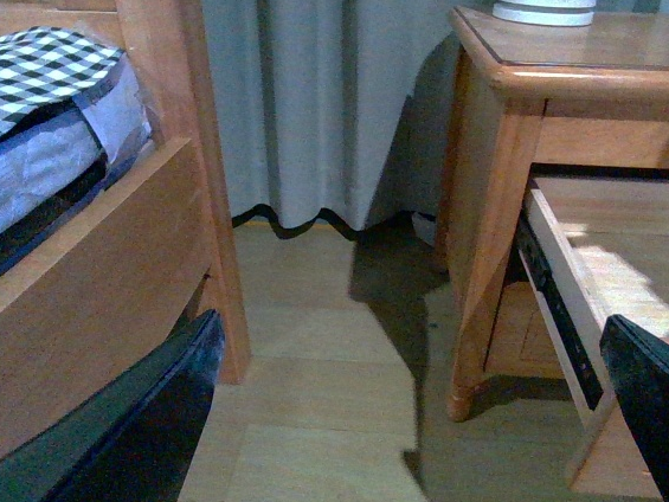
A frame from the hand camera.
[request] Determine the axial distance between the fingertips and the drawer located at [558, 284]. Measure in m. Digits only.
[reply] 0.218
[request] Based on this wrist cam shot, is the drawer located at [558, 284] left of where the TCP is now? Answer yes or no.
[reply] No
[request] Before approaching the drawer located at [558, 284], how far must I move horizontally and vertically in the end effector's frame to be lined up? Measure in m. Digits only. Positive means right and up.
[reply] 0.139, -0.148
